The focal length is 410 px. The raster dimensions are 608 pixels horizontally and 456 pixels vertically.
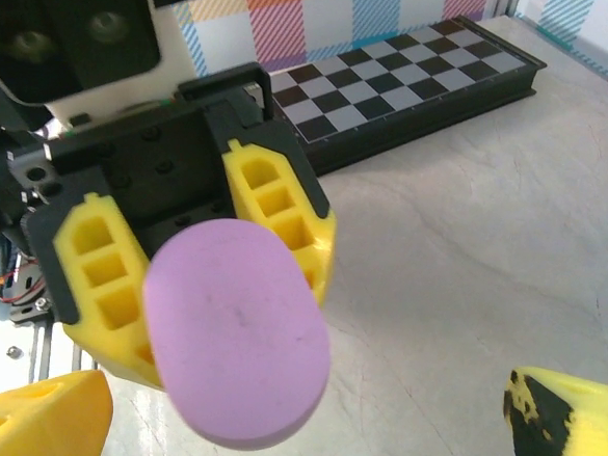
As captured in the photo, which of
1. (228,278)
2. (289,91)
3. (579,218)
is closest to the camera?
(228,278)

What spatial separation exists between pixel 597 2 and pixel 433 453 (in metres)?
0.667

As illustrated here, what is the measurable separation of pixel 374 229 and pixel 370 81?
22.4cm

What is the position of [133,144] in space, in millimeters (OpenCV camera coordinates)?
(-59, -29, 140)

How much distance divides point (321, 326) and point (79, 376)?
5.3 centimetres

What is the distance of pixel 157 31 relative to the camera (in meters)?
0.110

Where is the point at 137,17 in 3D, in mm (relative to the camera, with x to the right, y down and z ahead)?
(-42, -53, 102)

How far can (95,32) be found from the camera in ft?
0.328

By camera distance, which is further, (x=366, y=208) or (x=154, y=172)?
(x=366, y=208)

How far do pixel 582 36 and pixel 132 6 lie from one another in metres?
0.754

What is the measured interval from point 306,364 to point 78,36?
0.095 meters

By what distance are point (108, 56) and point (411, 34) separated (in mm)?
606

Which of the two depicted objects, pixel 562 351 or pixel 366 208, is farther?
pixel 366 208

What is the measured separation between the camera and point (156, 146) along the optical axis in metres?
0.145

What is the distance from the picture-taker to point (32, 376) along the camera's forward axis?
0.363 metres

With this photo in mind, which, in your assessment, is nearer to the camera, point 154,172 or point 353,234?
point 154,172

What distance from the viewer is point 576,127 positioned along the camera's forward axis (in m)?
0.520

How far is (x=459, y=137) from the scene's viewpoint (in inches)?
20.64

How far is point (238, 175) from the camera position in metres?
0.130

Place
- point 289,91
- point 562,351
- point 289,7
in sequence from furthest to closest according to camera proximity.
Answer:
1. point 289,7
2. point 289,91
3. point 562,351

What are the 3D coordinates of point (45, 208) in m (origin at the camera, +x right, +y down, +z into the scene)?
(-0.077, -0.006, 0.120)

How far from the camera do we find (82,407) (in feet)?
0.267

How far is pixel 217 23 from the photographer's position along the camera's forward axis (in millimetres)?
645
